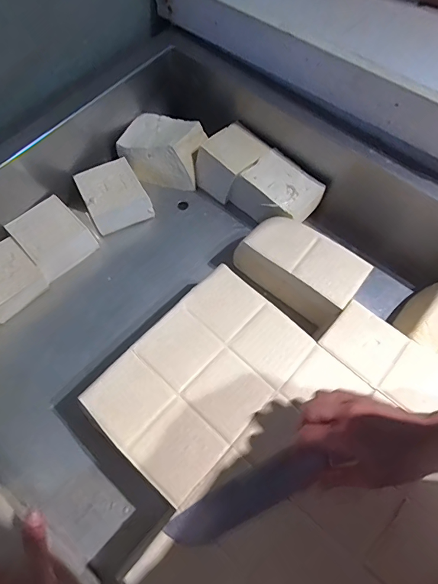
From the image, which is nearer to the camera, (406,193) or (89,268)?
(406,193)

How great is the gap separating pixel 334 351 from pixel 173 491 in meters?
0.25

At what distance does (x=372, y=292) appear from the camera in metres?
0.63

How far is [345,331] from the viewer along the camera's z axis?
1.705 ft

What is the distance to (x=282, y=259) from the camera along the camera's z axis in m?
0.56

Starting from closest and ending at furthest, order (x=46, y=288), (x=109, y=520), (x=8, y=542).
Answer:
(x=8, y=542), (x=109, y=520), (x=46, y=288)

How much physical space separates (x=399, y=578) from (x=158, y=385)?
31.4 centimetres

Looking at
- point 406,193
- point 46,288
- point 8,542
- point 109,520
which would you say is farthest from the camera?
point 46,288

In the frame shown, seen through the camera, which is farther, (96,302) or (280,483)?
(96,302)

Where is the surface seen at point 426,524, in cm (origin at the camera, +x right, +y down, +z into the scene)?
(21.6, 24.2, 42.0)

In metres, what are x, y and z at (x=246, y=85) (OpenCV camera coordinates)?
(0.043, -0.322, 0.631)

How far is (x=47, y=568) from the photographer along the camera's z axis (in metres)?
0.37

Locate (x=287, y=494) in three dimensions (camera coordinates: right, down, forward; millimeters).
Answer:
(74, 217, 434)

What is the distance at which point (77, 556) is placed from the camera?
47.6 cm

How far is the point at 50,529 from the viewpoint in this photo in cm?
49.0

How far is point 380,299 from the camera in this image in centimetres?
62.7

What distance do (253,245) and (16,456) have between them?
0.42 m

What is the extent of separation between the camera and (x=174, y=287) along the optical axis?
2.093 ft

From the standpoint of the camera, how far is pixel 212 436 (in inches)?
17.97

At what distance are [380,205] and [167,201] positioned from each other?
1.138ft

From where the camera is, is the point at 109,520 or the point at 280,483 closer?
the point at 280,483

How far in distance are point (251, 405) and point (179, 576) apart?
0.18 meters

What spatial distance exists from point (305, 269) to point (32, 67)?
1.641ft
